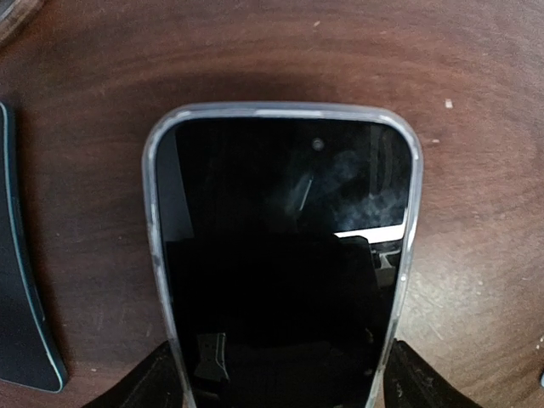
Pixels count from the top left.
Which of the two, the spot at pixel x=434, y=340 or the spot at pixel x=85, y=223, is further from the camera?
The spot at pixel x=434, y=340
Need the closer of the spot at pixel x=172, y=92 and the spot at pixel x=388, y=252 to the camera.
The spot at pixel x=388, y=252
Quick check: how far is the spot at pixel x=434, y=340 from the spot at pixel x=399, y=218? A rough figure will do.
Roughly 9cm
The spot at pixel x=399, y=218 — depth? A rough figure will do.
Roughly 8cm
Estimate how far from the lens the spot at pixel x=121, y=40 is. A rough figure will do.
Roughly 10cm
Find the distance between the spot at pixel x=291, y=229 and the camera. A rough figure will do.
Roughly 8cm
